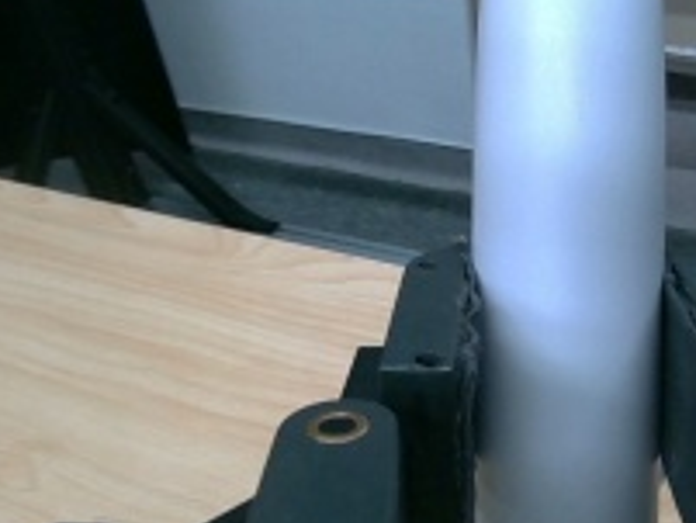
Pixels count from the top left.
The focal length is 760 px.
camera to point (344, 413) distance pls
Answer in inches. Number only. 2.9
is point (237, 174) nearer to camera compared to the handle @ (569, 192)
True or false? false
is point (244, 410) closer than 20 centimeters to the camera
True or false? false
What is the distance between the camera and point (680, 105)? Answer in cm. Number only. 162.1
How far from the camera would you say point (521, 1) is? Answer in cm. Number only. 8.6
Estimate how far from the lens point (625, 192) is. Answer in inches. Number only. 3.3
